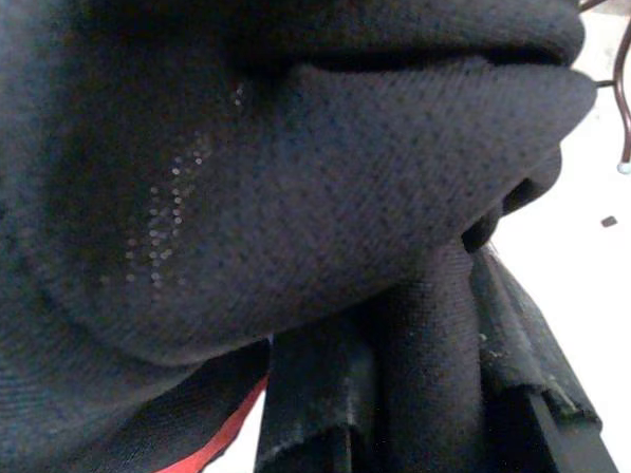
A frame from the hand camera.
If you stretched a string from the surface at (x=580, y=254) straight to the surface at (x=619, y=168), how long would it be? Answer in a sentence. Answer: Going straight from the surface at (x=580, y=254) to the surface at (x=619, y=168) covers 0.267 meters.
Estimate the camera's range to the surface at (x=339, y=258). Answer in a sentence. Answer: From the lens, the surface at (x=339, y=258) is about 0.051 meters away.
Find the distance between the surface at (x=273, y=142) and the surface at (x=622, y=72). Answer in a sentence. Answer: The real-world distance between the surface at (x=273, y=142) and the surface at (x=622, y=72) is approximately 1.119 meters.
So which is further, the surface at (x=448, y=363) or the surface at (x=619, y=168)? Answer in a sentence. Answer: Comparing the surface at (x=448, y=363) with the surface at (x=619, y=168), the object at greater depth is the surface at (x=619, y=168).
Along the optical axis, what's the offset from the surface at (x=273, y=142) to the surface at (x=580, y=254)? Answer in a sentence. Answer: Relative to the surface at (x=273, y=142), the surface at (x=580, y=254) is further back by 0.831 meters.
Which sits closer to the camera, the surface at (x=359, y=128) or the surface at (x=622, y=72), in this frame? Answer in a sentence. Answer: Weighing the surface at (x=359, y=128) against the surface at (x=622, y=72) for camera distance, the nearer is the surface at (x=359, y=128).
